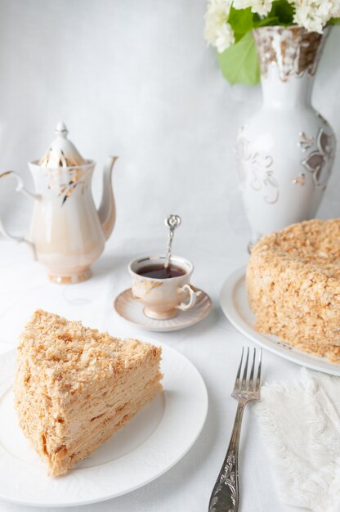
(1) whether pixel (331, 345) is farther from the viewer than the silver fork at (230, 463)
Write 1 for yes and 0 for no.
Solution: 1
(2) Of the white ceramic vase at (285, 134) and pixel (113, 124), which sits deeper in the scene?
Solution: Pixel (113, 124).
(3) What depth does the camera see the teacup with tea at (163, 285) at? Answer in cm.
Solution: 85.1 centimetres.
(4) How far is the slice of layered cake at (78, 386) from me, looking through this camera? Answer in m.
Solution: 0.665 metres.
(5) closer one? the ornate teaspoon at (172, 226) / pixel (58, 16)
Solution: The ornate teaspoon at (172, 226).
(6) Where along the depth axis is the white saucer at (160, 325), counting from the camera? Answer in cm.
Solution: 85.6 centimetres.
